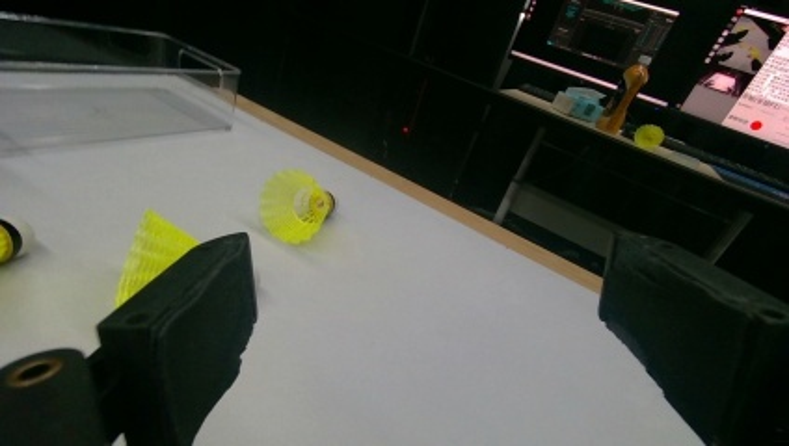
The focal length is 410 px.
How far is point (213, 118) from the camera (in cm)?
50.6
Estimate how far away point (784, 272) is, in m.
1.39
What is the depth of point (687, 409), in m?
0.07
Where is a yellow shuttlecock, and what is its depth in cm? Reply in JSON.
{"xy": [296, 205], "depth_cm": 38.9}
